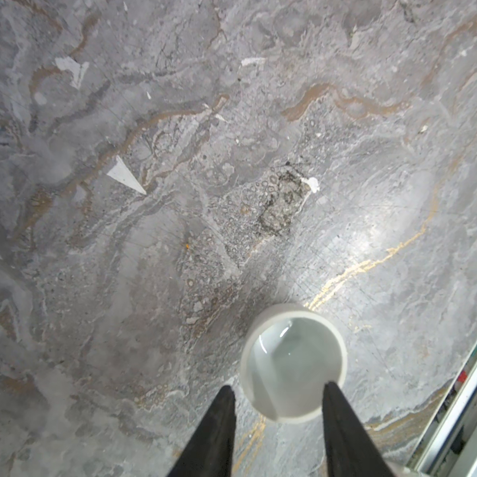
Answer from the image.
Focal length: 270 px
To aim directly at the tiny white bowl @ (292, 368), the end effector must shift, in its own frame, down.
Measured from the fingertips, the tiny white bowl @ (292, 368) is 4.4 cm away.
